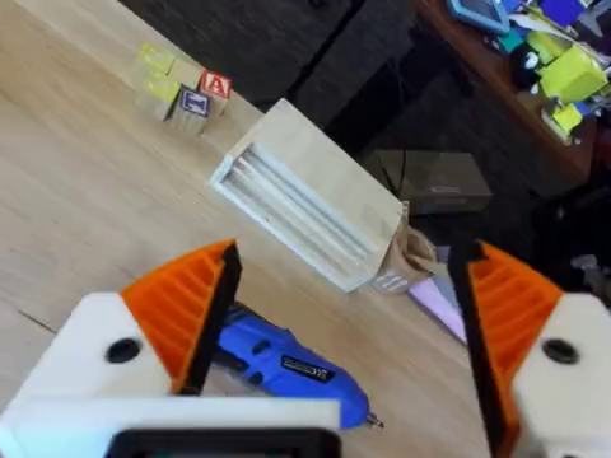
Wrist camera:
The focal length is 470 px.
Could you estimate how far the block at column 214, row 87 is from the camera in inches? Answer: about 19.7 in
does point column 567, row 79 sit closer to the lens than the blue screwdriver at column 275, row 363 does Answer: no
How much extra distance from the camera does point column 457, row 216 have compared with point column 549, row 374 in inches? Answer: about 81.0 in
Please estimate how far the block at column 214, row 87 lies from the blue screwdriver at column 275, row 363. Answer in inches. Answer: about 11.6 in
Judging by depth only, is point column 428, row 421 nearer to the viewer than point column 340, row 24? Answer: yes
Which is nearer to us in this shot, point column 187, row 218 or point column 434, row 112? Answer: point column 187, row 218
